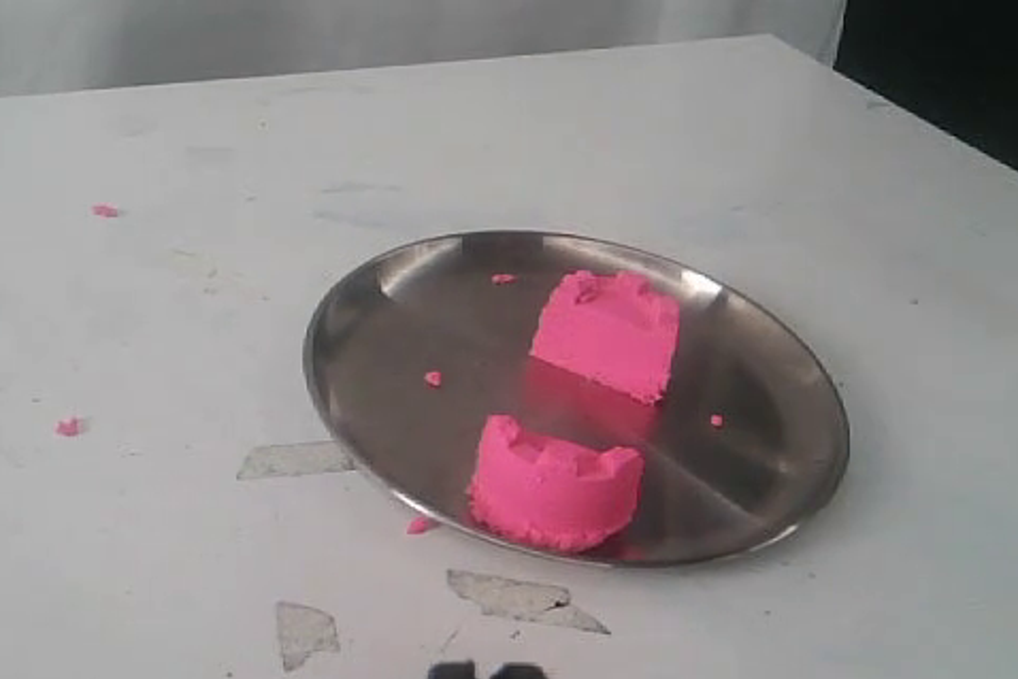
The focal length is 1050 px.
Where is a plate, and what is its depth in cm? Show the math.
Location: (742, 445)
Edge pixels: (307, 332), (845, 466)
Size in the image = √((845 − 307)² + (466 − 332)²) = 554 px
Real size ≈ 25.5 cm
Depth = focal length × real size / size in the image = 1050 × 25.5 / 554 = 48.3 cm
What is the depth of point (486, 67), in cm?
82.8
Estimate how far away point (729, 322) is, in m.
0.56
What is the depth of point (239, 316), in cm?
52.2
